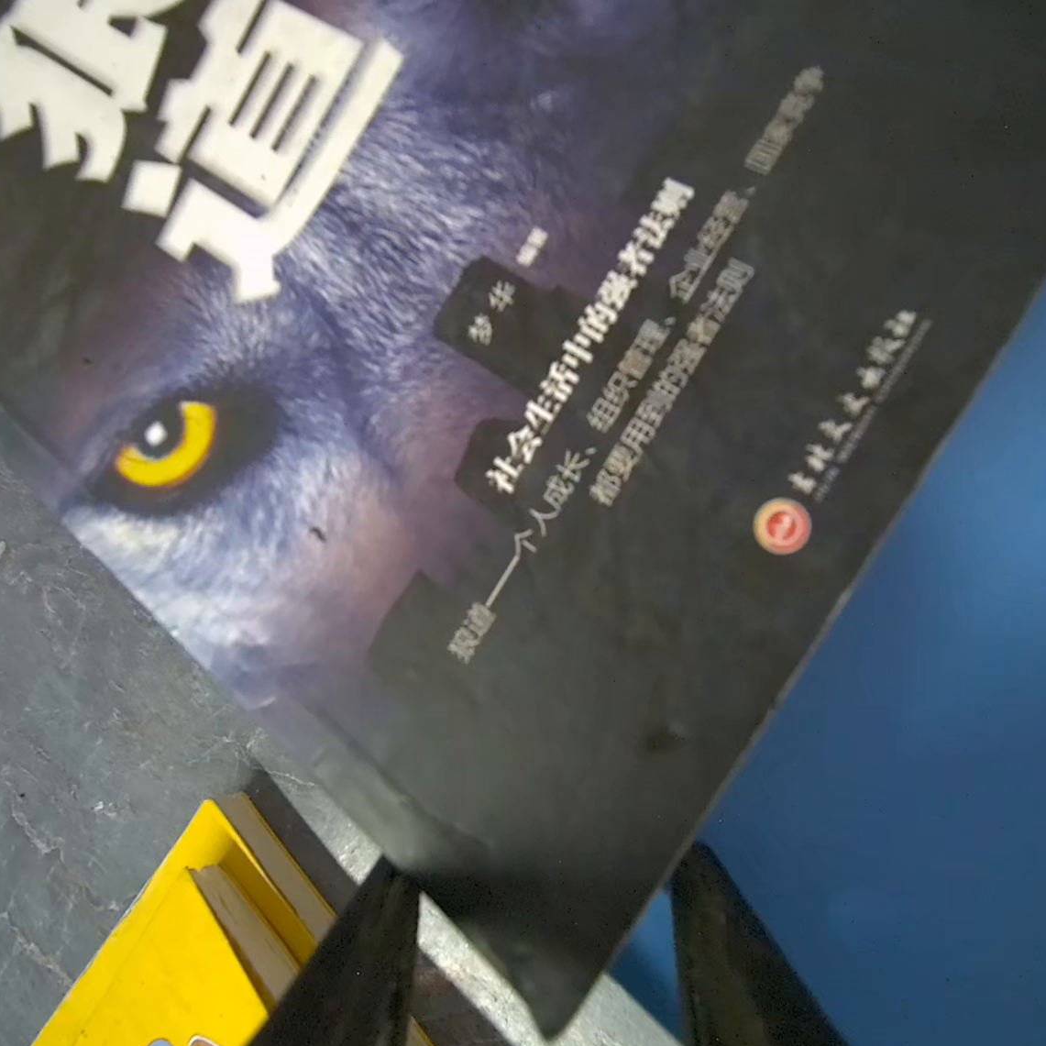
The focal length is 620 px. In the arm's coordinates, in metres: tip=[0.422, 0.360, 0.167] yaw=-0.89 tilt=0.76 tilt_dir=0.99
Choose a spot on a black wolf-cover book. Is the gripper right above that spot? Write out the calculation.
Black wolf-cover book: pixel (476, 334)
Going straight down, the gripper lands at: (536, 881)
Gap right in the picture ≈ -0.002 m
Gap up in the picture ≈ 0.074 m
Picture right, in the arm's axes = (cos(yaw), sin(yaw)) = (cos(-0.89), sin(-0.89)) = (0.629, -0.777)
Picture up, in the arm's axes = (-sin(yaw), cos(yaw)) = (0.777, 0.629)
Move = gap right × picture right + gap up × picture up = -0.002 × (0.629, -0.777) + 0.074 × (0.777, 0.629) = (0.056, 0.048) m
New position = tip + move = (0.422, 0.360) + (0.056, 0.048) = (0.478, 0.408) m
Distance to move = √(0.056² + 0.048²) = 0.074 m
Lined up (within 0.02 m)? 0.074 ≥ 0.02, so no
